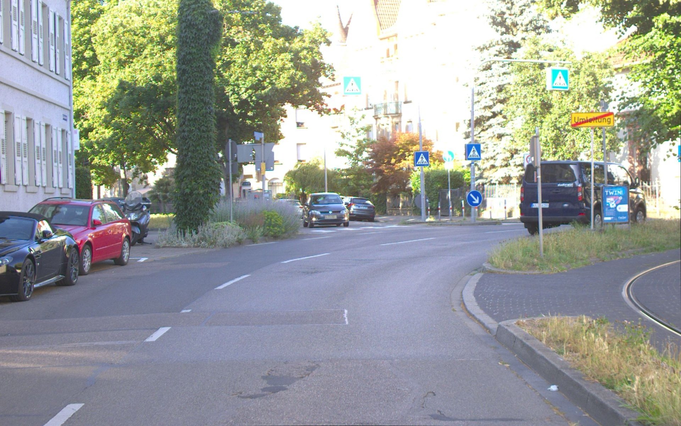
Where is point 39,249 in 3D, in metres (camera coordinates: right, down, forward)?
(-4.60, 0.63, 18.71)

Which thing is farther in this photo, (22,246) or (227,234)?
(227,234)

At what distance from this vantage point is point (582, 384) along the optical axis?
889 cm

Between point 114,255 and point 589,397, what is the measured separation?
17.3 m

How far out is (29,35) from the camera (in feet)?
107

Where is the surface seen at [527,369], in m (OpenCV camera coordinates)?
(1.66, 1.40, 10.70)

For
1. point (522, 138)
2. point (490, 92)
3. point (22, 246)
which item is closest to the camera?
point (22, 246)

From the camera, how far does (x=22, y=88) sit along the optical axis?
104ft

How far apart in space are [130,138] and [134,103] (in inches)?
315

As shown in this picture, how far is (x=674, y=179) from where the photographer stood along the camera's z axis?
5777cm

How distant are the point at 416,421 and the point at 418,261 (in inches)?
620

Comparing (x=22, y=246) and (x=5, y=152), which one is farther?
(x=5, y=152)

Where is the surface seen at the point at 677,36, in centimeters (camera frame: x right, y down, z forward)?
(854, -430, 3055)

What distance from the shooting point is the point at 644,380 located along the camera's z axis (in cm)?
863

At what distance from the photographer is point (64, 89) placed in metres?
37.4

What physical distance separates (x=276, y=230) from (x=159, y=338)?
2190 centimetres

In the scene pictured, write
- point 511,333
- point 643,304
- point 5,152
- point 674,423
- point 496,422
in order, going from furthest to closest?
1. point 5,152
2. point 643,304
3. point 511,333
4. point 496,422
5. point 674,423

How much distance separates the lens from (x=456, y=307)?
15.8 metres

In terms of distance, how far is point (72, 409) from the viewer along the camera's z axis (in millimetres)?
8977

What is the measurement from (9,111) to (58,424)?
22.9 m

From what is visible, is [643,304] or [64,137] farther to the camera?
[64,137]

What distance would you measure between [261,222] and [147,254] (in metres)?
4.98

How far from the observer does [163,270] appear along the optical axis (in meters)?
24.5
